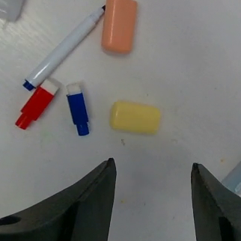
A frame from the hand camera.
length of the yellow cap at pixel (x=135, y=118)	4 cm
